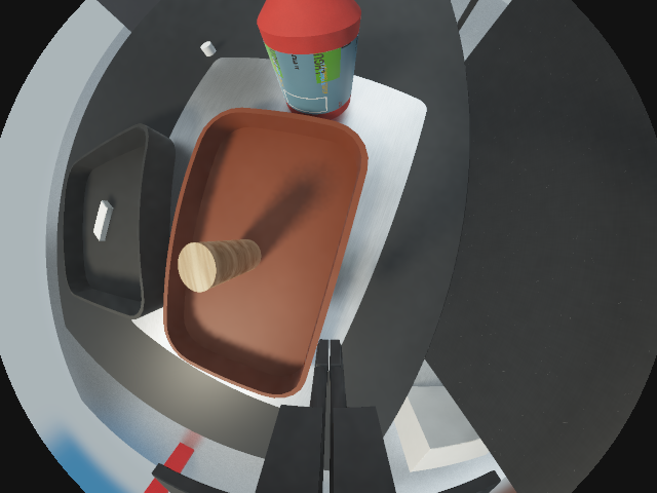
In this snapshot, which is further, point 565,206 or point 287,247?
point 565,206

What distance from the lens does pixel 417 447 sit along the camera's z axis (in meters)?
0.705

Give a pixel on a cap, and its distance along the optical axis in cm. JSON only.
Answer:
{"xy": [207, 48], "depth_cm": 16.6}

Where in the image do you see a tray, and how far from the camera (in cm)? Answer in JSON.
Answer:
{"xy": [295, 232], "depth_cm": 18.9}

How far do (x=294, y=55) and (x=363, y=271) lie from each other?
179mm

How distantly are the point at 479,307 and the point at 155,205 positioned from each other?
0.705 meters

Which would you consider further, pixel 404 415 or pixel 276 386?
pixel 404 415

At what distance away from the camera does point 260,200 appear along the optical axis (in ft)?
0.618

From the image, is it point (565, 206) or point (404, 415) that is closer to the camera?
point (565, 206)

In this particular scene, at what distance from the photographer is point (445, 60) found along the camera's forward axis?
0.578ft

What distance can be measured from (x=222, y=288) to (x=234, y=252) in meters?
0.078

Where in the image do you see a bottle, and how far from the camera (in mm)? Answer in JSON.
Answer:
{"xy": [312, 52], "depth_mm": 92}

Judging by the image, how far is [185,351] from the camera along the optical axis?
175 millimetres

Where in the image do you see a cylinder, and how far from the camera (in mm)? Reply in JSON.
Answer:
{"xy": [217, 262], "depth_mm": 112}

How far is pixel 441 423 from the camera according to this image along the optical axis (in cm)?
78.7

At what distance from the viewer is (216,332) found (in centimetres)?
19.7

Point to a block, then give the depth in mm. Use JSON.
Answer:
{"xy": [103, 220], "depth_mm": 180}

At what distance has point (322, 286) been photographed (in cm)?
19.1

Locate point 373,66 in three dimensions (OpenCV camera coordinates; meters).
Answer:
(0.051, -0.204, 0.180)

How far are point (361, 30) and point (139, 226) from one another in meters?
0.345

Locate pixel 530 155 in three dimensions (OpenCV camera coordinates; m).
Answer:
(0.506, -0.228, 0.335)

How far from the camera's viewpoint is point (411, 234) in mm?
190
